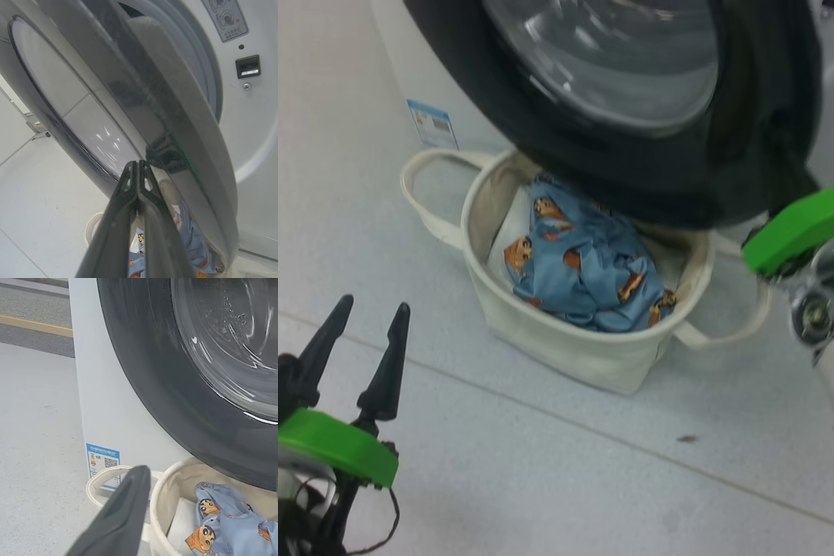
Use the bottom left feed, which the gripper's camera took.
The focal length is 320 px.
- front-most of the point at x=95, y=362, the point at x=36, y=299: the point at x=95, y=362
- the point at x=106, y=350 compared to the point at x=216, y=297, nearer: the point at x=216, y=297
- dist the point at x=89, y=427 to the point at x=232, y=372: 11.6 inches
